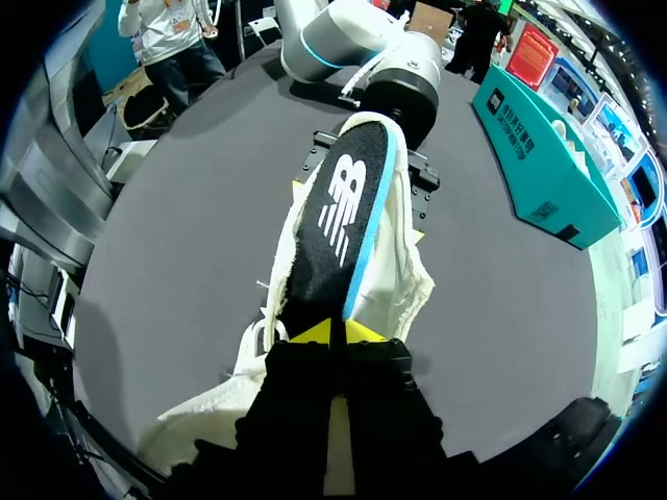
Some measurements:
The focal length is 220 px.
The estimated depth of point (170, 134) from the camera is 0.27 m.
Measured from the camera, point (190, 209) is 0.22 m away.
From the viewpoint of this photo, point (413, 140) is 0.18 m away.
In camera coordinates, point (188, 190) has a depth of 0.23 m.
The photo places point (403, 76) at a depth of 0.14 m.
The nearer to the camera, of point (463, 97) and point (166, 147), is point (166, 147).
